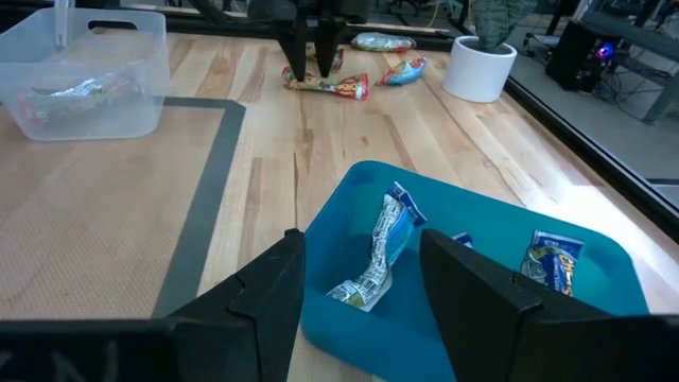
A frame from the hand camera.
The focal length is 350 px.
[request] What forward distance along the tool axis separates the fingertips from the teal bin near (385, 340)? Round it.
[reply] The teal bin near (385, 340) is 0.04 m ahead.
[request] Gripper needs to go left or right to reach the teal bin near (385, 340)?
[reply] Should be right.
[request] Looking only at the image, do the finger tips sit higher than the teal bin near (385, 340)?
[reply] Yes.
